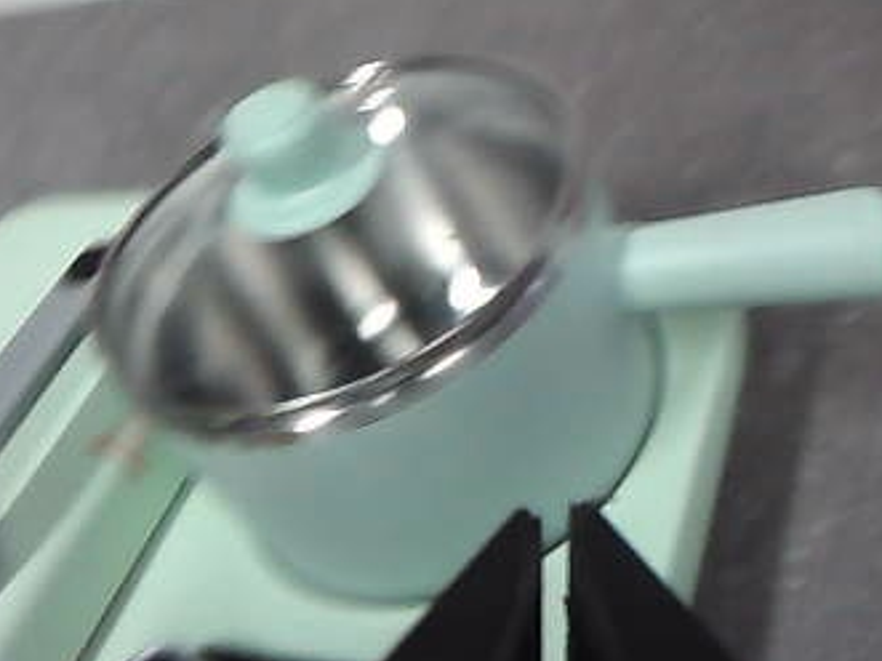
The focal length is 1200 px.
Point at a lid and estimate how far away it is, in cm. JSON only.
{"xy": [363, 230], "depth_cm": 34.3}
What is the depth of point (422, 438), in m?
0.314
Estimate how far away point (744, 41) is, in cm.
61.7
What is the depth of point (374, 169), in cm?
34.5
